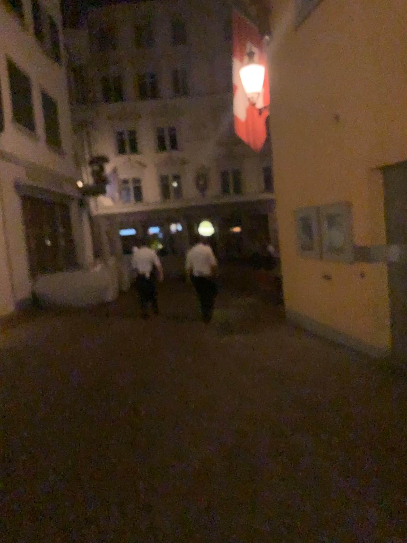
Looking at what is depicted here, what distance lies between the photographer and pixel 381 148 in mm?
4477

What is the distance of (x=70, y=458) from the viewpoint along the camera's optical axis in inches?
131

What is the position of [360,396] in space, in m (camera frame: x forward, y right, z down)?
(4.05, 1.39, 1.15)

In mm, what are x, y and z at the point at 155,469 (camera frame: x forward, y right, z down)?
(3078, -320, 1358)

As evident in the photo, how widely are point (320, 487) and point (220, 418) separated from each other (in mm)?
1291

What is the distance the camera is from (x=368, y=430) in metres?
3.37

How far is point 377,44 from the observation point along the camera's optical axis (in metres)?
4.35

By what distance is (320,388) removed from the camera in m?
4.38

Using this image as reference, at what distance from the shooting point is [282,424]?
3639 millimetres

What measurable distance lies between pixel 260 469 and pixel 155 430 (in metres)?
1.05

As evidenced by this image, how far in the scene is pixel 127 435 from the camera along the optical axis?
3.65 metres

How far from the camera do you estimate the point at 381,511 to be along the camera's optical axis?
244 cm

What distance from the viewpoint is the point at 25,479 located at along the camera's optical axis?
3098 mm

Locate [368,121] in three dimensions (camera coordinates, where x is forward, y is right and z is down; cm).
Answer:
(460, 166, -145)
